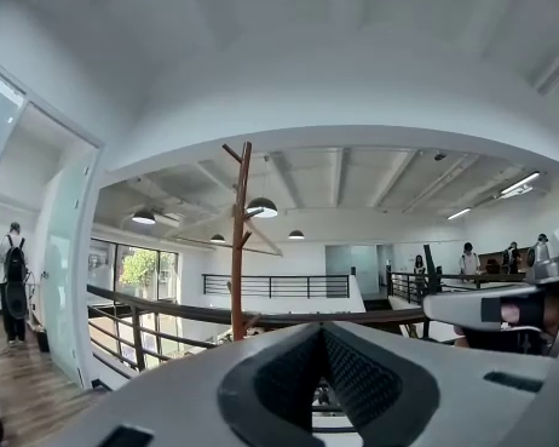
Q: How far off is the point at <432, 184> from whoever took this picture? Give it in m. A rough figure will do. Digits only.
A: 3.6
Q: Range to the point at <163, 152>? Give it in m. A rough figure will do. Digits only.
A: 1.4
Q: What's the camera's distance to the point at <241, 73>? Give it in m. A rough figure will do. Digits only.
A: 1.5
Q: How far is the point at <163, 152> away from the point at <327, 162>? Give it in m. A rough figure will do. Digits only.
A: 3.2
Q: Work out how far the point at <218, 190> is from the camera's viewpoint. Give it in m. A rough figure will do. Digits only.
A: 4.8
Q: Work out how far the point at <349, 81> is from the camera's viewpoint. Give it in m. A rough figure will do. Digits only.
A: 1.2
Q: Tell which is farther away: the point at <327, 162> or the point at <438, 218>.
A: point at <438, 218>
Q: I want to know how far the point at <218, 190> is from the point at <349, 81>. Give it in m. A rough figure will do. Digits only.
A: 4.2
